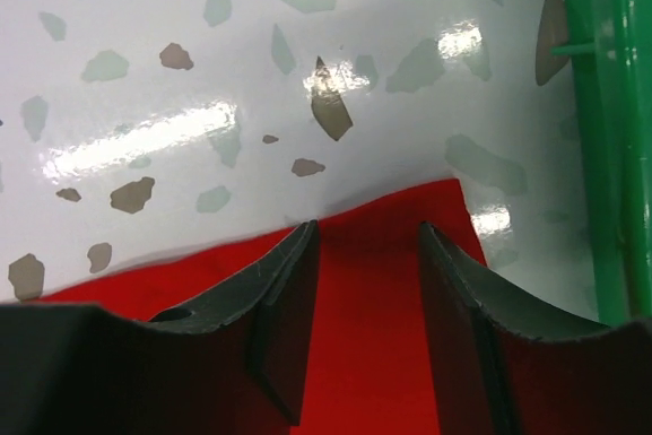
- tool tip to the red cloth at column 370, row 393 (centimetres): 7.0
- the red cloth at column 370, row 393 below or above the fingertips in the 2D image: below
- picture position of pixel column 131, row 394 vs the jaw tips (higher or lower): lower
